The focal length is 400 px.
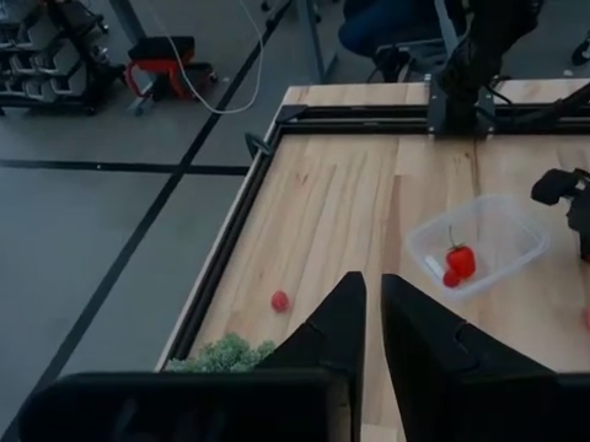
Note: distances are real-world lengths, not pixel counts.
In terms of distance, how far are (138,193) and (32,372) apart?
0.990 meters

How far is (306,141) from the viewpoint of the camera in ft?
2.749

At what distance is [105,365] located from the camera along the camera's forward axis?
5.178 ft

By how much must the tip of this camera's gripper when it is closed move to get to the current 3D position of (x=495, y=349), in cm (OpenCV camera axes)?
(1.1, 0.1, -4.7)

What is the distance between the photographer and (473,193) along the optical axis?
64.6cm

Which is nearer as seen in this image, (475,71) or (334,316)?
(334,316)

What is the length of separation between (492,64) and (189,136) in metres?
2.181

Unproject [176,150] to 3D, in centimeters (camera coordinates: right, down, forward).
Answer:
(-70.5, -42.6, 248.4)

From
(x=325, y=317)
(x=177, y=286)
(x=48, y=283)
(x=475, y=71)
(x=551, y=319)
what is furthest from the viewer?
(x=48, y=283)

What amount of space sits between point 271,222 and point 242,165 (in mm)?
1595

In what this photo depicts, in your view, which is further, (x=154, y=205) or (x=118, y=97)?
(x=118, y=97)

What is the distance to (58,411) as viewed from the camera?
1.48 inches

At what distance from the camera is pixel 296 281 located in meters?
0.611

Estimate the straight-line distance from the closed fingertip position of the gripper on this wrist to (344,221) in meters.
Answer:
0.565

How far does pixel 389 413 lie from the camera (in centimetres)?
45.7

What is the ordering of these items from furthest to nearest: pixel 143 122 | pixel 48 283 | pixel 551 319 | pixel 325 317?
pixel 143 122 → pixel 48 283 → pixel 551 319 → pixel 325 317

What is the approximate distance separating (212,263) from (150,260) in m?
1.360

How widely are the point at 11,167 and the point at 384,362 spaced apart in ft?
9.698

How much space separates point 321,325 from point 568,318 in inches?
21.27

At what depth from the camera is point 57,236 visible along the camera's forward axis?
2154 millimetres

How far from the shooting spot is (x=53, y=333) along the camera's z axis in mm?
1736

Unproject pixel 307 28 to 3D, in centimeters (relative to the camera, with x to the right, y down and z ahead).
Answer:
(8.1, -112.3, 232.9)

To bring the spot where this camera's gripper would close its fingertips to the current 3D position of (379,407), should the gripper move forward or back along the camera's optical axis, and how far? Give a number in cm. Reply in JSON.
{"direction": "forward", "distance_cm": 35.6}

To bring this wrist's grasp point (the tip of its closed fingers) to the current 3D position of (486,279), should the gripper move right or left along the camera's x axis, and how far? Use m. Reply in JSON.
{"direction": "right", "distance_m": 0.246}

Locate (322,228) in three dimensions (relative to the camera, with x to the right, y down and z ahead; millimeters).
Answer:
(48, 13, 670)

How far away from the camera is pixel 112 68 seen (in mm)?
3194

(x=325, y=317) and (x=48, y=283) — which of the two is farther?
(x=48, y=283)
